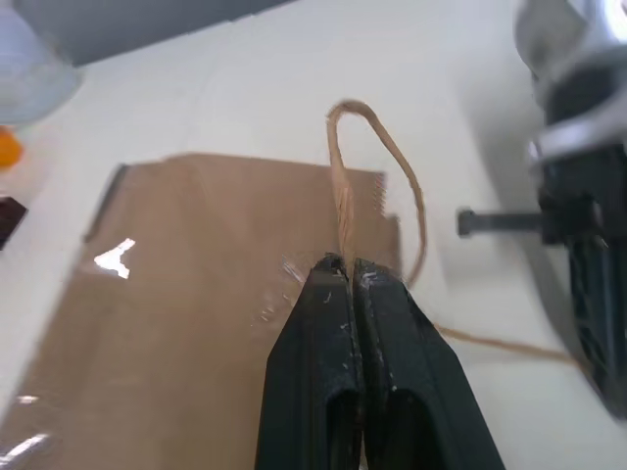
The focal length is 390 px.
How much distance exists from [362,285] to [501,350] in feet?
0.463

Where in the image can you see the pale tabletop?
[234, 79]

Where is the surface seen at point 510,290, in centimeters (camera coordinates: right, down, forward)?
(10.1, 2.7, 20.1)

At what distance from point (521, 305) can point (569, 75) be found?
0.107 metres

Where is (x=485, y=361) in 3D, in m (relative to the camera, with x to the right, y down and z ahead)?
(0.081, 0.058, 0.184)

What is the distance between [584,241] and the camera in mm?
144

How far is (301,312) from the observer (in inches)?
2.83

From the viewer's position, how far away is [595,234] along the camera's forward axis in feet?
0.458

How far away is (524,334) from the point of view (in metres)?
0.186

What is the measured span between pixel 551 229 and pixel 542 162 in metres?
0.029

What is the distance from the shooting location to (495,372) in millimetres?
180

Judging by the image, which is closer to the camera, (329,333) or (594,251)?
(329,333)

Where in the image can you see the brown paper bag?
(195,284)

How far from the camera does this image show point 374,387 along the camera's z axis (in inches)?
2.40

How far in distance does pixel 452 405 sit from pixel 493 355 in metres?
0.146

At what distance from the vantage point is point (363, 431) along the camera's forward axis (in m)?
0.064

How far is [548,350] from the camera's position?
17.8cm

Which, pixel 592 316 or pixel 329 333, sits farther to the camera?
pixel 592 316
